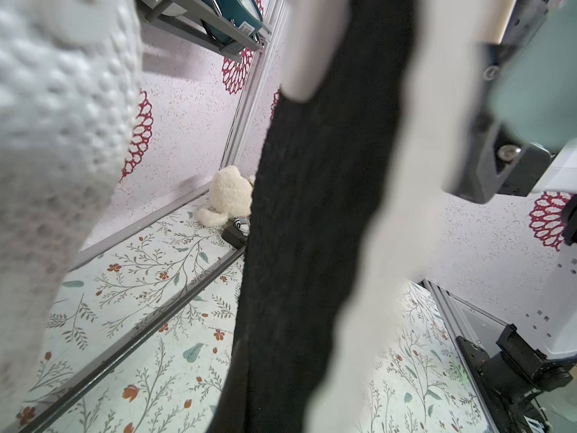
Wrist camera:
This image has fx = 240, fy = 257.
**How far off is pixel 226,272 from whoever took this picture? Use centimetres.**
Seen from the camera, pixel 226,272 lies at a depth of 44.6cm.

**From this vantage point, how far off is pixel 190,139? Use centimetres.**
Relative to the camera, pixel 190,139 sits at a depth of 54.2cm.

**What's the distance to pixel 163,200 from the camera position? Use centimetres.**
Measured from the camera, pixel 163,200 is 52.5cm away.

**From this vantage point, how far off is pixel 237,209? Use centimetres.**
Along the camera's viewing axis, pixel 237,209 is 57.1cm out.

